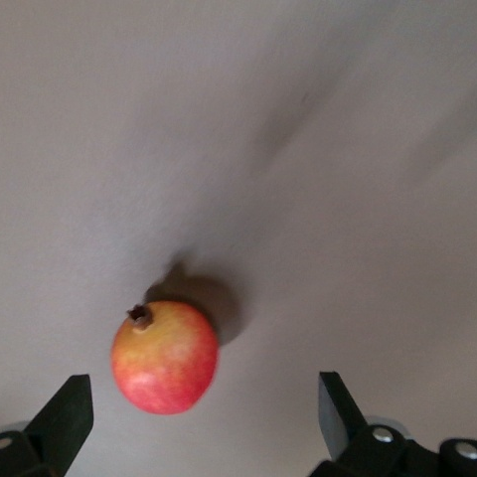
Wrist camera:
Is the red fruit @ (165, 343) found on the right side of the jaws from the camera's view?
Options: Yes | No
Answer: No
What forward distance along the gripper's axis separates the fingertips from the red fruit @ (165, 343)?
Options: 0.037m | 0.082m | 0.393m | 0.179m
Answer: 0.082m
